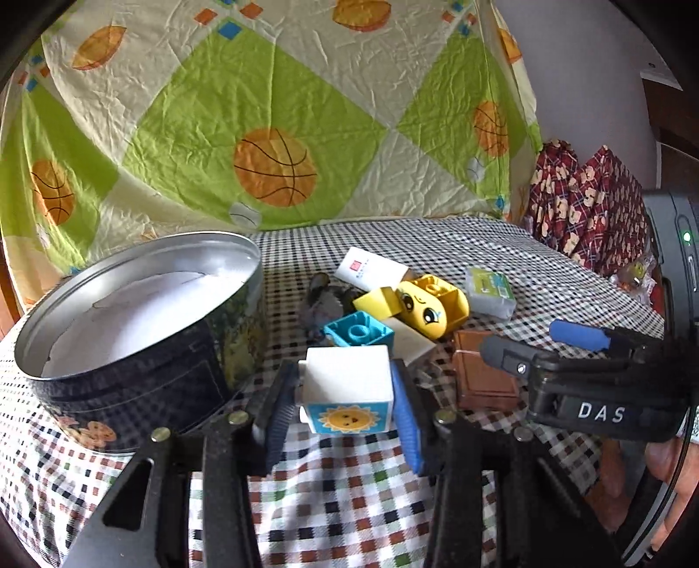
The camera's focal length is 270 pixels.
The photo places point (x=181, y=193) at a depth of 41.1 centimetres.
The photo places point (x=378, y=500) at a depth of 10.3 centimetres.
The photo places point (x=455, y=256) at a depth of 38.8 centimetres.
The photo places point (x=490, y=215) at a depth of 61.4 centimetres.
